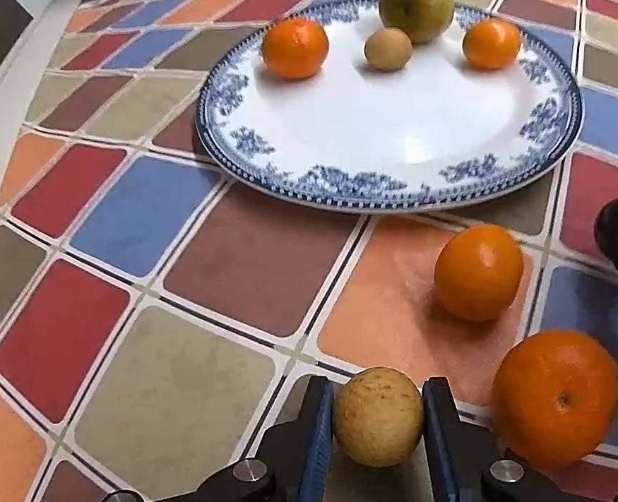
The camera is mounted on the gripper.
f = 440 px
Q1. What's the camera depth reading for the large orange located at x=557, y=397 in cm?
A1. 9.7

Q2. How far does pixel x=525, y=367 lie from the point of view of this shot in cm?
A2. 10.7

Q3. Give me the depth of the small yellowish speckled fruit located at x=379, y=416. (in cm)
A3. 10.0

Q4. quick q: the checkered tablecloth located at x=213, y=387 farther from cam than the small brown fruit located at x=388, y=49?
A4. No

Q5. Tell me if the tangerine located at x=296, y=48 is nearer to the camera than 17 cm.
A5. No

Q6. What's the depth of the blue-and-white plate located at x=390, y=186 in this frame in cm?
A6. 17.7

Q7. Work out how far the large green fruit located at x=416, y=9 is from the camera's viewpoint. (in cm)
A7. 23.5

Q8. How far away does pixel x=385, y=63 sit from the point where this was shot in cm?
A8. 23.6

